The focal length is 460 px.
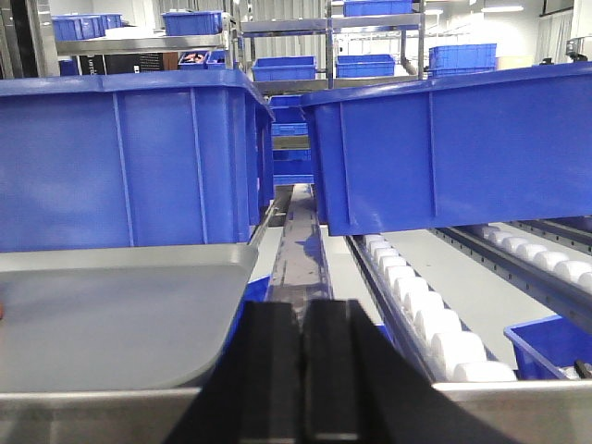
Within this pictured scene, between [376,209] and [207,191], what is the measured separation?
22.4 cm

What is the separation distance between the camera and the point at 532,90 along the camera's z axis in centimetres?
50.7

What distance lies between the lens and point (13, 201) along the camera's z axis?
41.5 cm

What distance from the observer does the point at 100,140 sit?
1.324 feet

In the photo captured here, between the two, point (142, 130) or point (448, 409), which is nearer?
point (448, 409)

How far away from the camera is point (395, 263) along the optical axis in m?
0.44

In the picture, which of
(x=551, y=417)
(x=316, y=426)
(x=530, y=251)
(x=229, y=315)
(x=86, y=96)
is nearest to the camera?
(x=316, y=426)

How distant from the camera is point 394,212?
21.58 inches

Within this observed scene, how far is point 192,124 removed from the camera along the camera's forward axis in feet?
1.32

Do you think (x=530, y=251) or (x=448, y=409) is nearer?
(x=448, y=409)

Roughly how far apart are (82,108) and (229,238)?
0.548 ft

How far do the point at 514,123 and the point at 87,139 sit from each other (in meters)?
0.45

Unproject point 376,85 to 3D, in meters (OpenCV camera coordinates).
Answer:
(0.092, -0.136, 0.514)

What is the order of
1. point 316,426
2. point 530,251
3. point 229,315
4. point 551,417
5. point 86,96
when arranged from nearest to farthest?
point 316,426
point 551,417
point 229,315
point 86,96
point 530,251

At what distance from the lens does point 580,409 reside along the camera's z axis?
18.7 cm

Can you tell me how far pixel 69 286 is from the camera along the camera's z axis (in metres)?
0.36

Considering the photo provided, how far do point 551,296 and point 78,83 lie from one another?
43.2 centimetres

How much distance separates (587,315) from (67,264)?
42.2 cm

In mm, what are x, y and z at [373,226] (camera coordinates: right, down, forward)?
(94, 23, 550)

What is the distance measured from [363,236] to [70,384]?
38.5cm

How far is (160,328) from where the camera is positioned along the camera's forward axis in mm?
289

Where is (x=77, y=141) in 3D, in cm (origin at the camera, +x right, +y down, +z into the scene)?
(-19.0, -5.8, 40.4)

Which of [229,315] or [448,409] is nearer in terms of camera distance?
[448,409]
